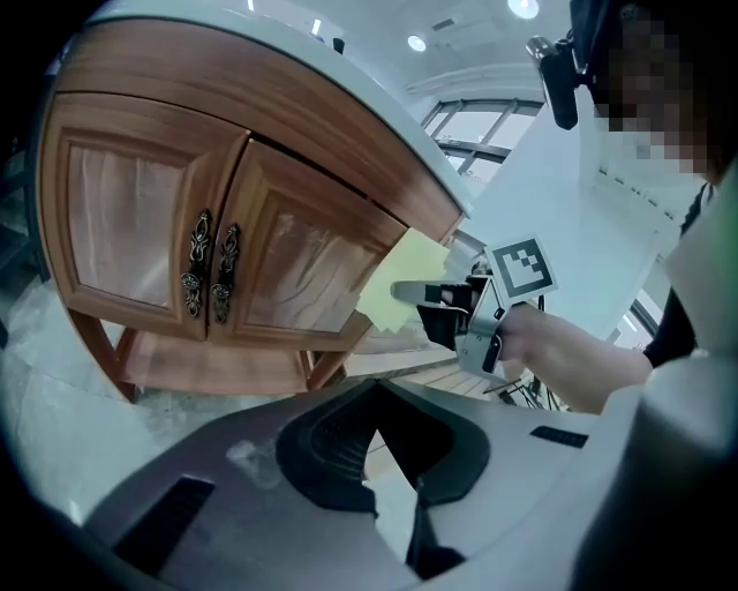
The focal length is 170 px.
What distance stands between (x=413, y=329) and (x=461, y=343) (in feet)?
3.198

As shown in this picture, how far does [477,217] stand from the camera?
2.186m

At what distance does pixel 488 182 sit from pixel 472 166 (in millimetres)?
1002

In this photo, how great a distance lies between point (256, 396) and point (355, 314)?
1.639 feet

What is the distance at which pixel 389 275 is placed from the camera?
245 millimetres

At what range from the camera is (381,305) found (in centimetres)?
25.0

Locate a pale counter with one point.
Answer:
[346, 104]

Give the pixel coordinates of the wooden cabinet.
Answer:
(138,346)

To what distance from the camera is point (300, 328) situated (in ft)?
0.938

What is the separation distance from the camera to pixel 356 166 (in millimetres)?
152

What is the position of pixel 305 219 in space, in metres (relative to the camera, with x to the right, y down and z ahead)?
(-0.072, -0.081, 0.173)

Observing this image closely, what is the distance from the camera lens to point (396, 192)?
186mm

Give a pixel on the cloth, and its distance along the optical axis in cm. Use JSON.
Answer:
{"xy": [406, 256], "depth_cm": 23.7}

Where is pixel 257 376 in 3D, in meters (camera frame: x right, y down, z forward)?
(-0.340, 0.243, 0.437)

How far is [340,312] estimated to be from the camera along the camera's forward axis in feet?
0.985

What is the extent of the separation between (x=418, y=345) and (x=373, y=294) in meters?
0.870

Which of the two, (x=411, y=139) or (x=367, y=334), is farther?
(x=367, y=334)

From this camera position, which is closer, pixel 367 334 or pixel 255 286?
pixel 255 286

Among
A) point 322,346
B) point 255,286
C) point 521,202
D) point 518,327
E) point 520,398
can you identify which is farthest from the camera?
point 521,202

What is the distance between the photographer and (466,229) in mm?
2303
